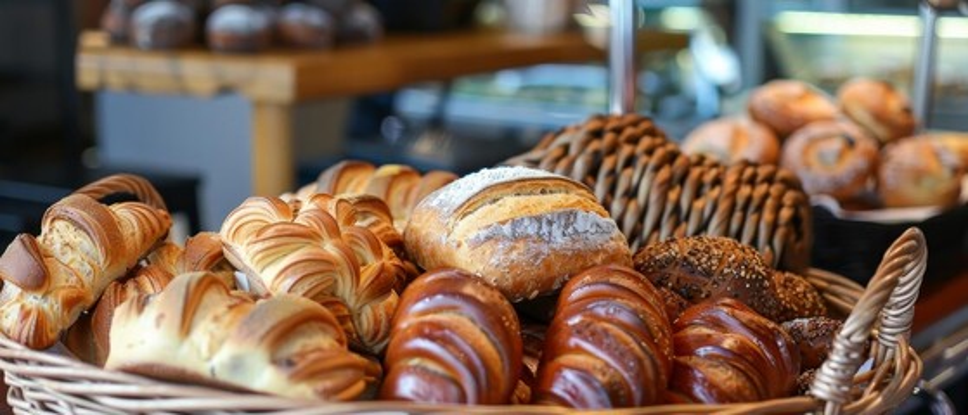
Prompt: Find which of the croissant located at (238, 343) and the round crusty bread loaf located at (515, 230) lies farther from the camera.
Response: round crusty bread loaf

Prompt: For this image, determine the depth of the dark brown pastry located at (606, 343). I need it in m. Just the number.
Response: 1.17

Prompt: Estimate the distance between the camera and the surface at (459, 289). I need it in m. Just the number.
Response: 1.18

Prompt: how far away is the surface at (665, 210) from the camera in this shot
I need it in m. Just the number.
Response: 1.60

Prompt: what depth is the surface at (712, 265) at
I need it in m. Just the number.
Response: 1.40

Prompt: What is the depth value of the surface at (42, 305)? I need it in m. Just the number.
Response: 1.23

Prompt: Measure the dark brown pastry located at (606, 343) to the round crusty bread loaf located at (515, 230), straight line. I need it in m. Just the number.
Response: 0.18

